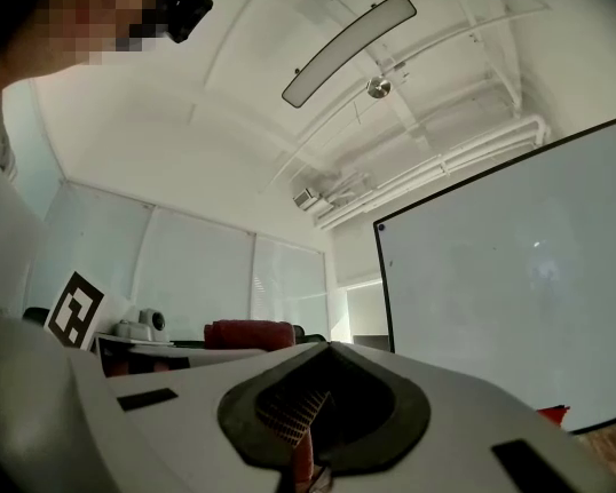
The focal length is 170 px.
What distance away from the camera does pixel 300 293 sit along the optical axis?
7.693 feet

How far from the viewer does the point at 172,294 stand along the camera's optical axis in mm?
1435

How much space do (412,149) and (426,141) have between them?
10.23 inches

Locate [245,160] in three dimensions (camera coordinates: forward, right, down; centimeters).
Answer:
(249.4, -97.1, -131.4)

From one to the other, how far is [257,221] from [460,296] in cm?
227.3

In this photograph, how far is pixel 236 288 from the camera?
185.8 centimetres

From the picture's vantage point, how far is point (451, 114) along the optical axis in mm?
1587

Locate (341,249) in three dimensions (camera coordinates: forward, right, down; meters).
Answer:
(2.982, 0.587, 0.057)

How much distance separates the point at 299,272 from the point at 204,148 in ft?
7.263

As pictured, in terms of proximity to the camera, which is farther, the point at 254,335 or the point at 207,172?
the point at 207,172

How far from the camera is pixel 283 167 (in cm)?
198.7

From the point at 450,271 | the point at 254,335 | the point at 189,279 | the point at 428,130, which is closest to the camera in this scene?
the point at 254,335

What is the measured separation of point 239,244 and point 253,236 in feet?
0.728

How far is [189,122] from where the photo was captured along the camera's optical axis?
78.45 inches

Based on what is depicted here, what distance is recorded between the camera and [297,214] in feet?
9.238

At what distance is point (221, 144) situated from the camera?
7.505 feet

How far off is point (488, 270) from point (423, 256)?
0.225m

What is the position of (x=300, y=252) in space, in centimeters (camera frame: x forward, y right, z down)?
(259.5, -11.3, 8.4)

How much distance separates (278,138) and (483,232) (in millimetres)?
2601

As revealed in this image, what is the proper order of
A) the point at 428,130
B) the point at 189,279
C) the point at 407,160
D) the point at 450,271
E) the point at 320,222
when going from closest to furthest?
the point at 450,271 < the point at 189,279 < the point at 428,130 < the point at 407,160 < the point at 320,222

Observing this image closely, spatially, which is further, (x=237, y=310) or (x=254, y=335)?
(x=237, y=310)

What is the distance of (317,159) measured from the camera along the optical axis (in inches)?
105.37

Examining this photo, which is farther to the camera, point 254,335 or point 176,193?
point 176,193
